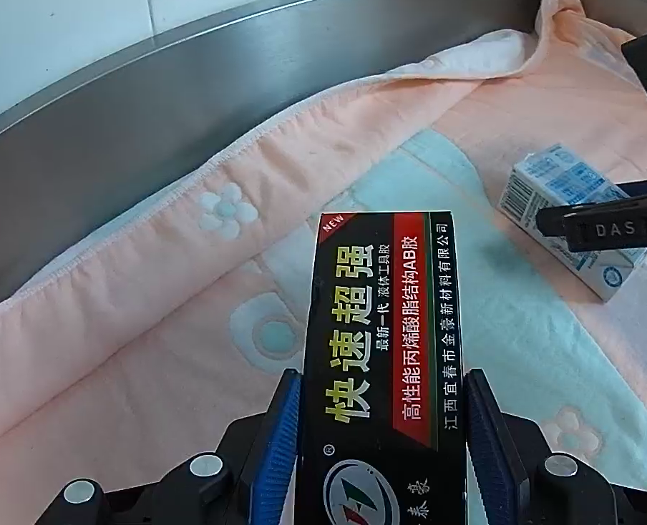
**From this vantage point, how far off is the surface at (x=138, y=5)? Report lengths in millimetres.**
227 millimetres

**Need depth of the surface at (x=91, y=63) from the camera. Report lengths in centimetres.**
23 centimetres

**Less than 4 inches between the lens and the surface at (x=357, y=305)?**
No

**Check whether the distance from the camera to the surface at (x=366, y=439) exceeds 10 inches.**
No

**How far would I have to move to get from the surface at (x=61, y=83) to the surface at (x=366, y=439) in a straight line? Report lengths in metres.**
0.26 metres

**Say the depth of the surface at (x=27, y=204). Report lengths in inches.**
9 inches

